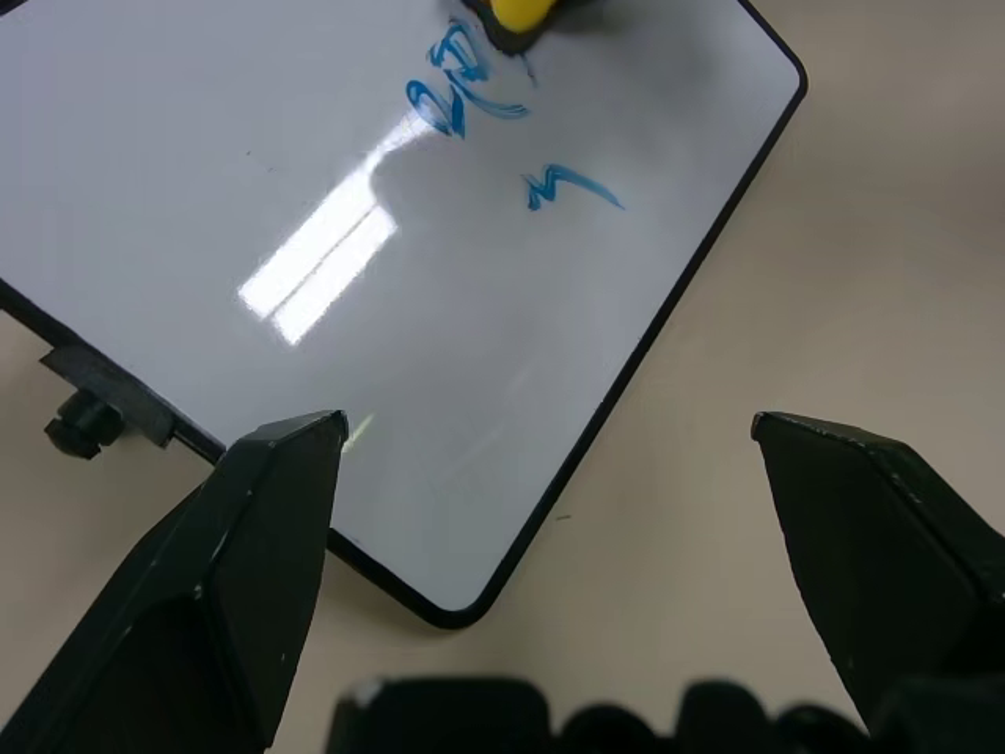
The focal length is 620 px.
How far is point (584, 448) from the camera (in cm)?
19.5
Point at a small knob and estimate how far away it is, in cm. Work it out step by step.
Pixel: (79, 424)
Opposite edges: (61, 450), (106, 404)
Apparent size = √((106 − 61)² + (450 − 404)²) = 64 px
Actual size ≈ 1.4 cm
Depth = focal length × actual size ÷ apparent size = 620 × 1.4 ÷ 64 = 13.6 cm
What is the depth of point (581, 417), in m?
0.198
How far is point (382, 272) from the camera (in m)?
0.180
